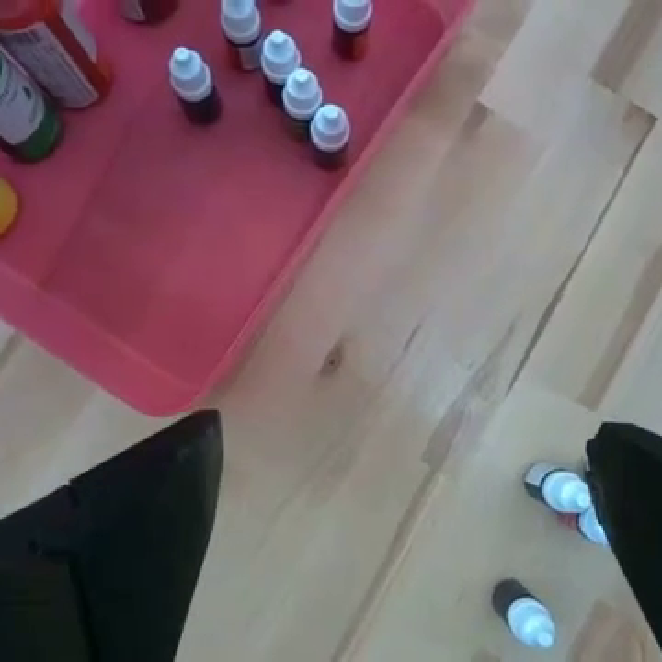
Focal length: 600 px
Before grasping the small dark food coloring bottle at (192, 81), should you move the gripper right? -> no
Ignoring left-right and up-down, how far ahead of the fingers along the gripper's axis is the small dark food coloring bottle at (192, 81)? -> ~187 mm
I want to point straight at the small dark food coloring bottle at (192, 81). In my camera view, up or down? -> up
